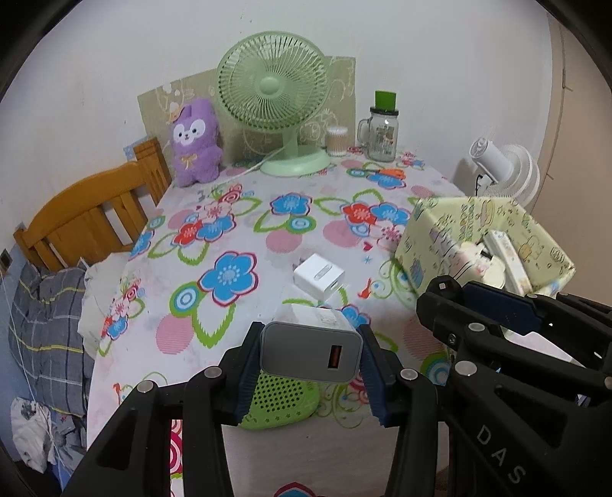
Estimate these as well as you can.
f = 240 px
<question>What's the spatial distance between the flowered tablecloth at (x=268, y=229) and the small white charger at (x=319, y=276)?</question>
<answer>145 mm</answer>
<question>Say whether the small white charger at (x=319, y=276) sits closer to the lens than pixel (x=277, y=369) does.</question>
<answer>no</answer>
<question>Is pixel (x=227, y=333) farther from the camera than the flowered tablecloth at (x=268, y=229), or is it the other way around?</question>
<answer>the flowered tablecloth at (x=268, y=229)</answer>
